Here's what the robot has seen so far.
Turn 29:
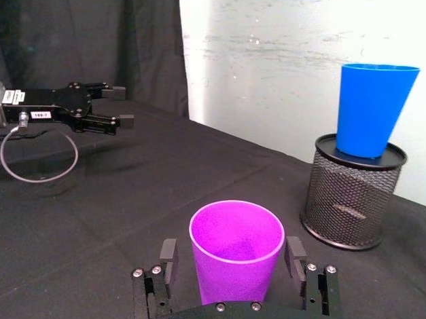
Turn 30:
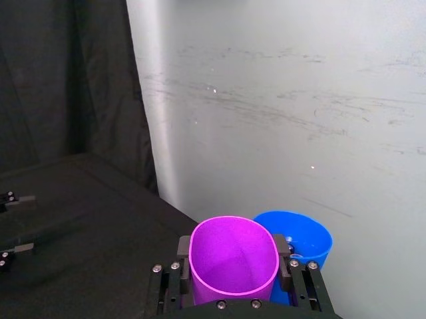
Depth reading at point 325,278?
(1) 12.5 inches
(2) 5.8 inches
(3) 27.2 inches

(3)

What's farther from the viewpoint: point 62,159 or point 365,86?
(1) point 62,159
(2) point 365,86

(1)

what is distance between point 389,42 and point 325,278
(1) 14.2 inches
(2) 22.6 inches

(2)

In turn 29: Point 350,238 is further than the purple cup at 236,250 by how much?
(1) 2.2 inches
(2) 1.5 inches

(1)

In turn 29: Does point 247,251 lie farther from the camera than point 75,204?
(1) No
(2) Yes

(1)

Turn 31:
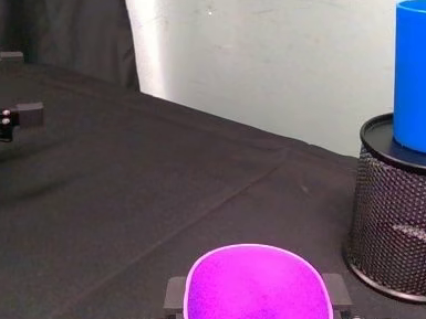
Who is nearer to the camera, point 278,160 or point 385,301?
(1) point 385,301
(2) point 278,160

(1)

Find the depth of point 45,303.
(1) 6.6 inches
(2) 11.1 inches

(2)

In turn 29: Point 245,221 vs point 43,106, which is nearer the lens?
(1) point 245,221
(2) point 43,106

(1)

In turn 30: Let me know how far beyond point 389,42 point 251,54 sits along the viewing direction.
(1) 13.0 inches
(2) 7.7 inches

(2)

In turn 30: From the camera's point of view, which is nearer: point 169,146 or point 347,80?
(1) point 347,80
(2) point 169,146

(1)

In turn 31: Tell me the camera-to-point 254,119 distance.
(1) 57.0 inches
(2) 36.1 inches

(2)

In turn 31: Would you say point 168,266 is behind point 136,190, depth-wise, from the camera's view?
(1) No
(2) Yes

(1)

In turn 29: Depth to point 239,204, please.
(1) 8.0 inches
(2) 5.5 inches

(1)

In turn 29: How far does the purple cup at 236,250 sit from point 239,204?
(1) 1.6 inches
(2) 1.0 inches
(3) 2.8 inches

(1)

